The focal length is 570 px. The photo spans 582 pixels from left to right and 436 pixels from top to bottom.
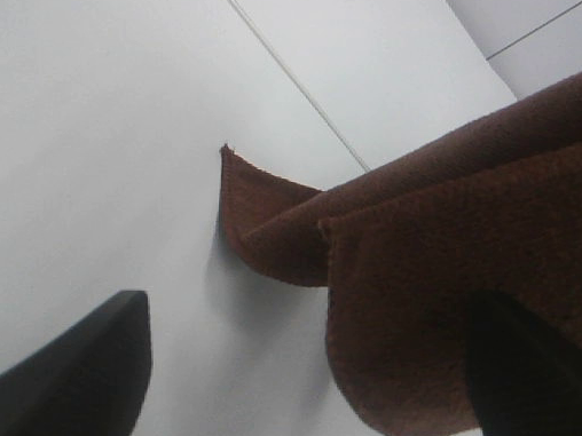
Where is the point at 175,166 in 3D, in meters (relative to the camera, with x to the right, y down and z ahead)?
(-0.047, -0.021, 0.236)

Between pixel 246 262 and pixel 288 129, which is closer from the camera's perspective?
pixel 246 262

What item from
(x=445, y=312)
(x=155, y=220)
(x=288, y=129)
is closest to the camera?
(x=445, y=312)

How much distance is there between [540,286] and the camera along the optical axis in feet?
0.367

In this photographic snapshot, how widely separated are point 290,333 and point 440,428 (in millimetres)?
116

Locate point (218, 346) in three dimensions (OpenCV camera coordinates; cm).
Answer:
(-2.7, 4.7, 21.5)

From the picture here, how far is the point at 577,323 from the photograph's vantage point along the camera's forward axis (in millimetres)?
112

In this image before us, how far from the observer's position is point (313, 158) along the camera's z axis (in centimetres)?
30.5

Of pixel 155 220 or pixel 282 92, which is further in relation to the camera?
pixel 282 92

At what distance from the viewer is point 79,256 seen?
19.3cm

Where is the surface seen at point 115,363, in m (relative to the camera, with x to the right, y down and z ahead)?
(-0.030, 0.025, 0.101)

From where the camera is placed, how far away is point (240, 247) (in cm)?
23.4

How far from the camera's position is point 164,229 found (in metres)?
0.220

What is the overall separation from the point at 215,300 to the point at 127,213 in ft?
0.153

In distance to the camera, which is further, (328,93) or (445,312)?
(328,93)

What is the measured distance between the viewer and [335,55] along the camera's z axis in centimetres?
37.0

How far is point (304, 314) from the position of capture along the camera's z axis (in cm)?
25.2

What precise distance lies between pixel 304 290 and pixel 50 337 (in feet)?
0.368

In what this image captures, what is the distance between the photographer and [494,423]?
10.8 centimetres

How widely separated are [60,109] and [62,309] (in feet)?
0.242

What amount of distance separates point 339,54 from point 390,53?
7.4 centimetres

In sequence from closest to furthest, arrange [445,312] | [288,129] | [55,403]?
1. [55,403]
2. [445,312]
3. [288,129]
